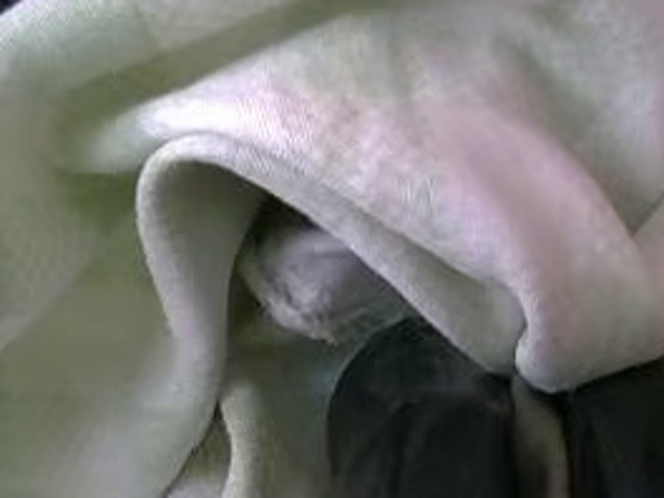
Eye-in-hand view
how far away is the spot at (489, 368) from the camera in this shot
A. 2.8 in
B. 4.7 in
A

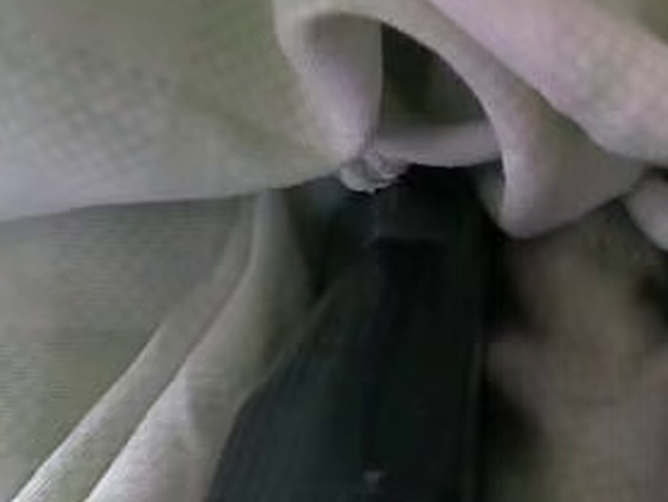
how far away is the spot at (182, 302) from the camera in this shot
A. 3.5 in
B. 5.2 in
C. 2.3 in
A

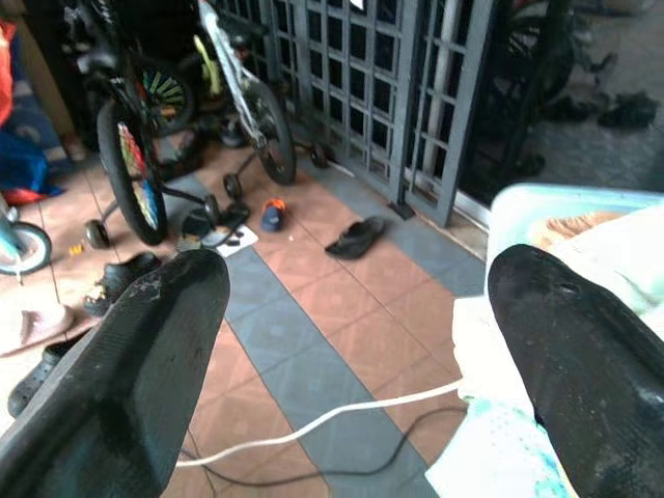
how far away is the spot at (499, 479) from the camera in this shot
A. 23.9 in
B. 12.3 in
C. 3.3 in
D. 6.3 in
B

